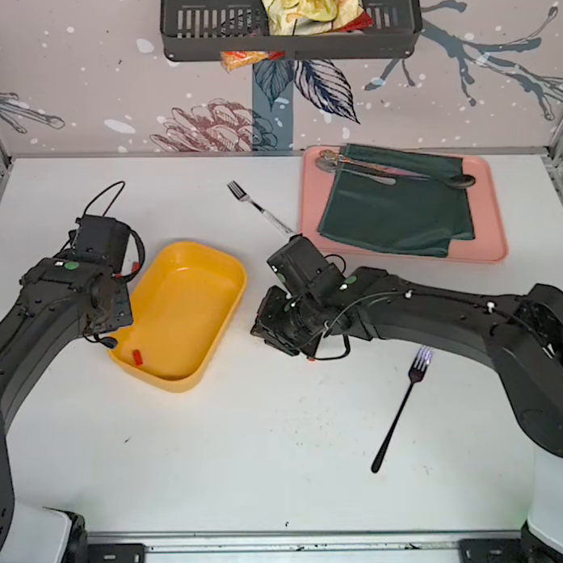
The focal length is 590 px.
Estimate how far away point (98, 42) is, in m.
1.088
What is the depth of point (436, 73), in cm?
115.9
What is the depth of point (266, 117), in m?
1.229
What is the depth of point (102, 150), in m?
1.276
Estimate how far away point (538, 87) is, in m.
1.190
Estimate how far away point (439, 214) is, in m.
1.127
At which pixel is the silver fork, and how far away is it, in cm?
(235, 190), 116.6 cm
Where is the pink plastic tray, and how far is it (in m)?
(488, 206), 1.133 m
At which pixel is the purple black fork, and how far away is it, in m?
(425, 359), 0.929 m
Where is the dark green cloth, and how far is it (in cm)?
(419, 218), 112.4 cm
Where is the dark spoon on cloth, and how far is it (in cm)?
(363, 168), 120.9 cm
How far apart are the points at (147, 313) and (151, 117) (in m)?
0.444
